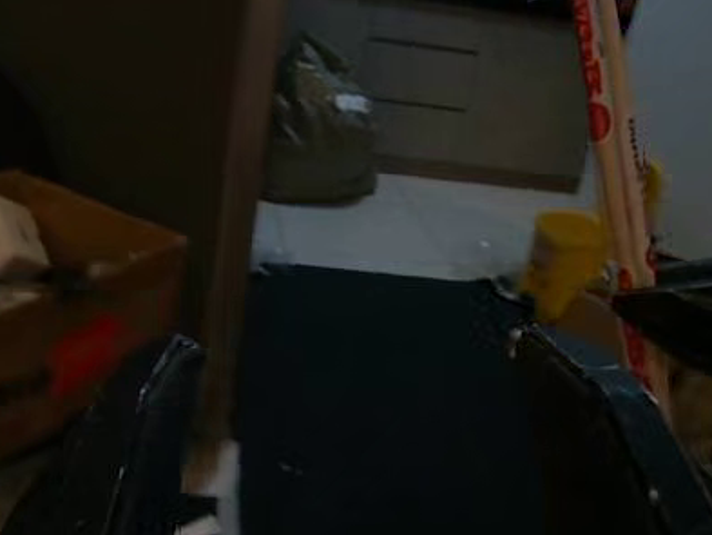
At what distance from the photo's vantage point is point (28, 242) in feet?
2.873

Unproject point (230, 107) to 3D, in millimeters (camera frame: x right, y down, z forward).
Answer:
(-178, -228, 1043)

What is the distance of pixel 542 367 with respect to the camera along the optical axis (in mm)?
104

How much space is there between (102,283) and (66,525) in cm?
67.1

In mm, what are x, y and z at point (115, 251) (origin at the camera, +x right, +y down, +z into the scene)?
(-290, -20, 873)

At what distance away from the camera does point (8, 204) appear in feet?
2.913

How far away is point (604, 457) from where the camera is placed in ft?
0.271

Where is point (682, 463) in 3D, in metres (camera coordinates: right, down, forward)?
(0.033, 0.020, 0.078)

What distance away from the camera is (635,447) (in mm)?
79

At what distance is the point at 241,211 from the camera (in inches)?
43.67

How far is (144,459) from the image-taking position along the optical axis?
76 millimetres

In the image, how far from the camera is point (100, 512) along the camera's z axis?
6.9 cm

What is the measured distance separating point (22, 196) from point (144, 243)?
0.652 feet

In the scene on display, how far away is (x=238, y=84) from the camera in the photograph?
1.031 m
